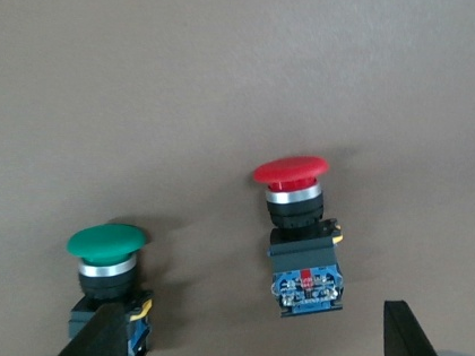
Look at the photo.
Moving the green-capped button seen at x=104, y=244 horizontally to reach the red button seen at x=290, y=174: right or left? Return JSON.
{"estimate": "right"}
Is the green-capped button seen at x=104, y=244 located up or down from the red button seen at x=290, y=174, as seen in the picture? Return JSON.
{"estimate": "down"}
